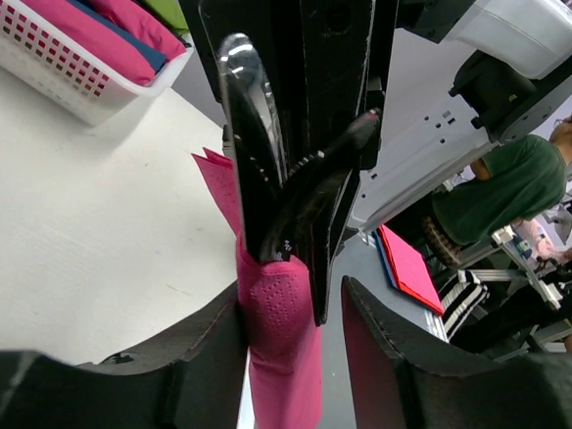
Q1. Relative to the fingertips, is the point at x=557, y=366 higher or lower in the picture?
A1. lower

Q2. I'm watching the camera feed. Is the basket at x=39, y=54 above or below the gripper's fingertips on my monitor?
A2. above

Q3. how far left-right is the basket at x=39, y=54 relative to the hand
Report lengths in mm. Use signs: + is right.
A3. -275

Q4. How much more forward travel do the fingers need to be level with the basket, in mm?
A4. 326

